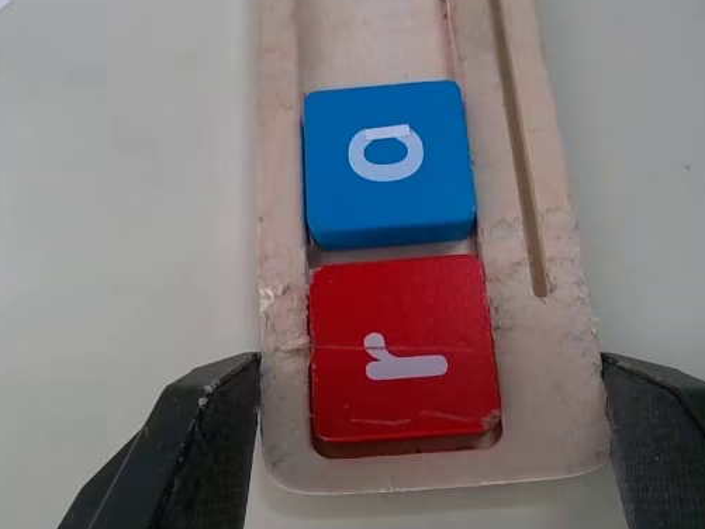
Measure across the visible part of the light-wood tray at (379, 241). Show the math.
Real size: about 6.0 cm
Opposite edges: (259, 243), (577, 238)
Apparent size = sqrt((577 - 259)^2 + (243 - 238)^2) = 318 px
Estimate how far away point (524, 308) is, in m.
0.100
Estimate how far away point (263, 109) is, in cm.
11.5
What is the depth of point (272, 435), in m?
0.096
